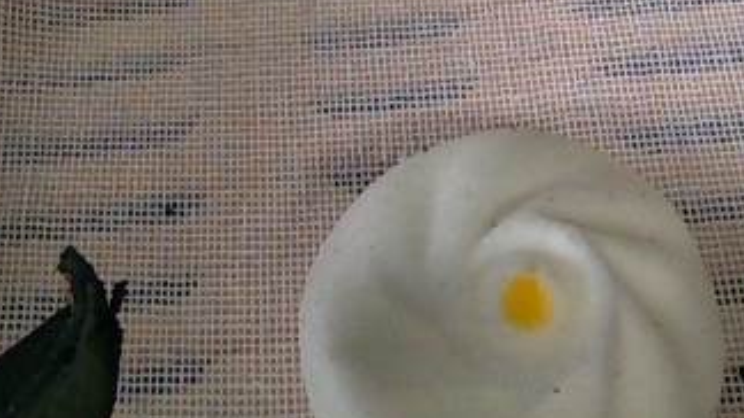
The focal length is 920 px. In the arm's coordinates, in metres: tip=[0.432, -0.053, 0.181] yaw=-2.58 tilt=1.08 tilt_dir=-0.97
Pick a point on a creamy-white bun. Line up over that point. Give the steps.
Creamy-white bun: pixel (510, 336)
Where the gripper would land: (484, 340)
Offset right in the image ~ 0.003 m
Offset up in the image ~ 0.001 m
Image right, in the arm's axes = (cos(yaw), sin(yaw)) = (cos(-2.58), sin(-2.58)) = (-0.846, -0.533)
Image up, in the arm's axes = (-sin(yaw), cos(yaw)) = (0.533, -0.846)
Move = offset right * image right + offset up * image up = 0.003 * (-0.846, -0.533) + 0.001 * (0.533, -0.846) = (-0.002, -0.002) m
Target = tip + move = (0.432, -0.053) + (-0.002, -0.002) = (0.430, -0.055) m
Length of the move = sqrt((-0.002)**2 + (-0.002)**2) = 0.003 m
Already lined up (within 0.02 m)? 0.003 < 0.02, so yes
